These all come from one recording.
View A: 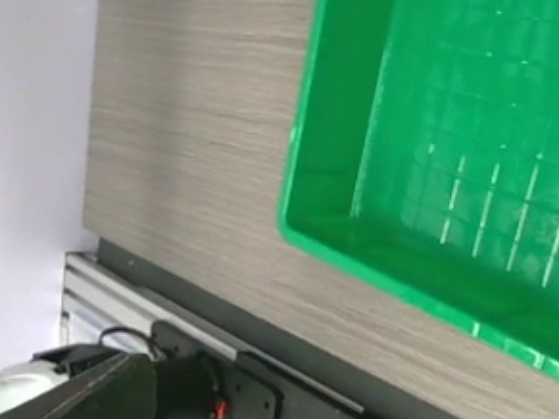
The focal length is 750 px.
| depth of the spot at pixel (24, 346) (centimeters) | 92.0 |
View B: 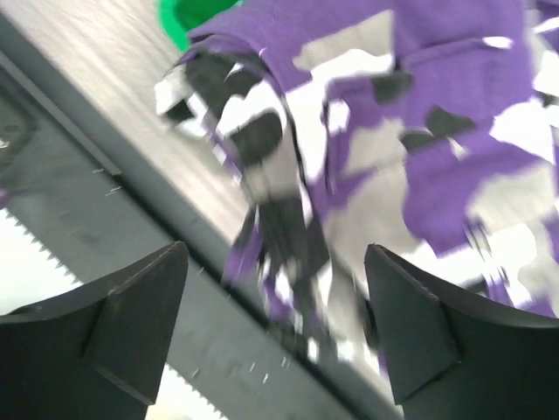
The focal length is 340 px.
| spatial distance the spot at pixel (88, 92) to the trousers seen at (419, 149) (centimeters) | 27.4 |
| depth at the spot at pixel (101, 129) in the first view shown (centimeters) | 86.2 |
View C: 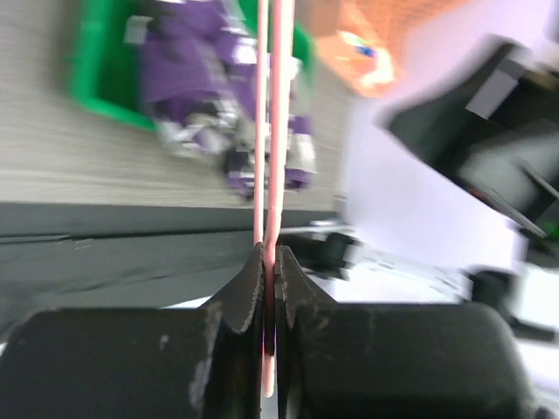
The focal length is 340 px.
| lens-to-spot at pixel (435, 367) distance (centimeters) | 3.1 |
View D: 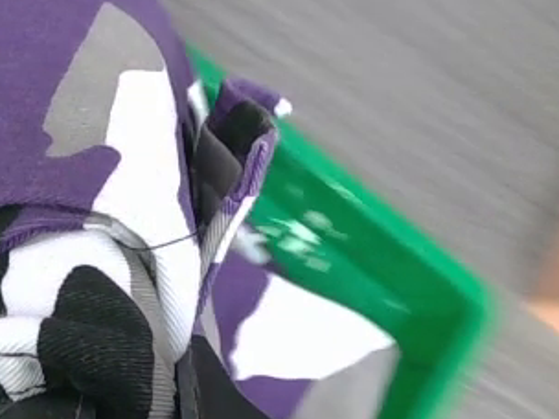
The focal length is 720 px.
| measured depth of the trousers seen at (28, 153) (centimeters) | 11.5 |
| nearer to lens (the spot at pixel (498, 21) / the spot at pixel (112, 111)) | spot at pixel (112, 111) |
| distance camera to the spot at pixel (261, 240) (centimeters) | 39.1 |
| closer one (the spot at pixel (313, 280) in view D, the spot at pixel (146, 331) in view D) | spot at pixel (146, 331) in view D |
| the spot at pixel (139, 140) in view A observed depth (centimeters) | 80.0 |
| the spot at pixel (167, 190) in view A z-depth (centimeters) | 75.9 |
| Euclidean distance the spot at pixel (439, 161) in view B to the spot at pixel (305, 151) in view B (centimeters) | 10.5 |
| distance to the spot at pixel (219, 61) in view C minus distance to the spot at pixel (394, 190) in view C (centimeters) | -49.5 |
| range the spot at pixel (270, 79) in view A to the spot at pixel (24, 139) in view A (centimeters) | 35.6 |
